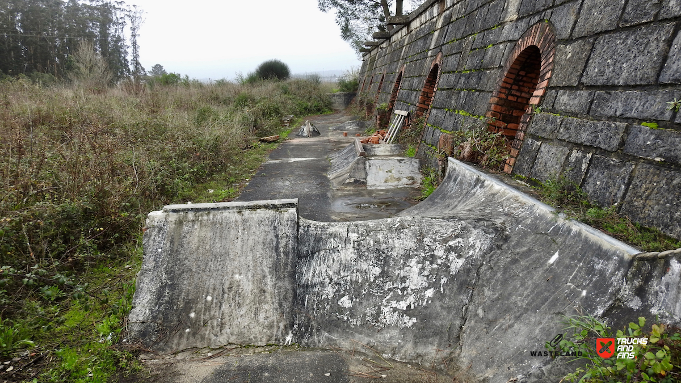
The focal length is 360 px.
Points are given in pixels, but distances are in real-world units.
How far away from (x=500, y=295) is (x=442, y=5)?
7941 millimetres

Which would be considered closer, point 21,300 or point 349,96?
point 21,300

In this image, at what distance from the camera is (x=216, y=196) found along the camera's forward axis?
19.9 ft

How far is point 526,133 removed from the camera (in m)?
4.01

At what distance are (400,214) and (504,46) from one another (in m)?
2.84

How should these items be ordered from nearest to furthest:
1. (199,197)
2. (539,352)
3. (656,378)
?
(656,378) → (539,352) → (199,197)

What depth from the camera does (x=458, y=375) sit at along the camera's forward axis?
2.44 meters

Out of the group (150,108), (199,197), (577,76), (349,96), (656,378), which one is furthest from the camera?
(349,96)

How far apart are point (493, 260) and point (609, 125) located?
1461 millimetres

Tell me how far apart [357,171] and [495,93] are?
2672 millimetres

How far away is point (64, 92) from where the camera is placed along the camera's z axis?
28.6 feet

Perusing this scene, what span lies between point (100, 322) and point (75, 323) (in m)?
0.19

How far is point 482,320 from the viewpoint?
2.56 meters

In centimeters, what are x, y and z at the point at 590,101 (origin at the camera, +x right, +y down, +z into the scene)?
(222, -80, 315)

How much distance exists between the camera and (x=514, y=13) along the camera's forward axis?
16.2 feet

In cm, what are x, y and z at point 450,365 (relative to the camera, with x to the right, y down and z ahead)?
(78, 124, 253)

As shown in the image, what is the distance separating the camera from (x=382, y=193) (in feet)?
19.9

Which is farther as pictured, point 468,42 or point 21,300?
point 468,42

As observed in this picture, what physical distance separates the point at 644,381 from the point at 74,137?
23.2 ft

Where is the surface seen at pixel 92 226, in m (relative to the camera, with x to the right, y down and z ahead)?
(-2.76, 0.39, 3.96)

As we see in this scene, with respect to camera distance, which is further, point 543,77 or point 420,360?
point 543,77

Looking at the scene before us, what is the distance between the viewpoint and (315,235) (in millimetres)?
3055

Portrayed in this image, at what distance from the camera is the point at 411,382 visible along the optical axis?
2443 mm
